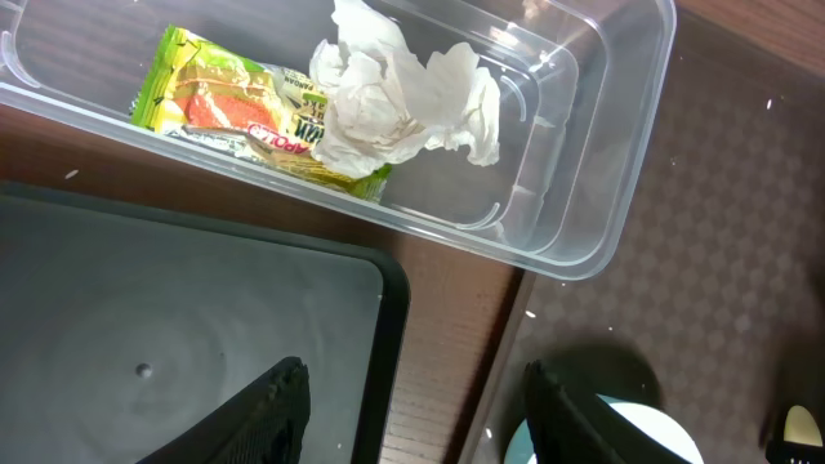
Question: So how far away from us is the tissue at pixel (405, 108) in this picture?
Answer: 19.4 centimeters.

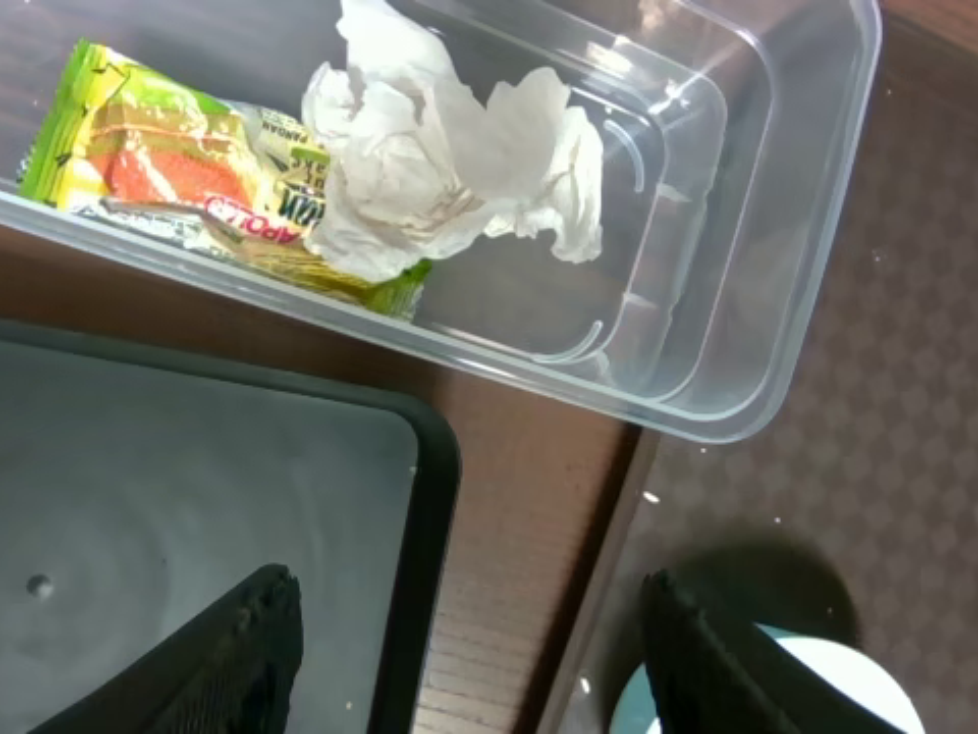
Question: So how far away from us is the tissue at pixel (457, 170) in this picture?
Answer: 19.4 centimeters.

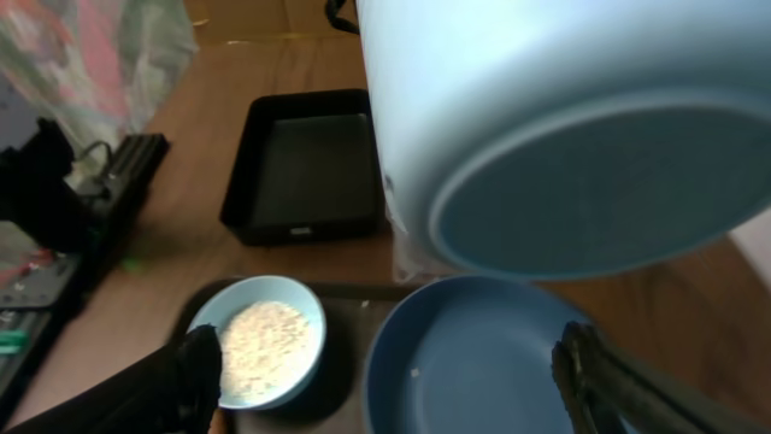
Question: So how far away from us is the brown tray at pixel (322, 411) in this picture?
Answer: 34.0 centimeters.

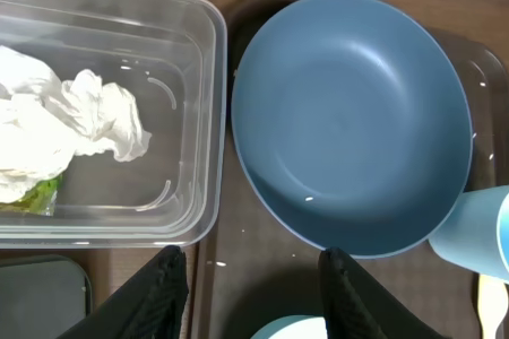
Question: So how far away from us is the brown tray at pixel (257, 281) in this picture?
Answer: 28.1 centimeters.

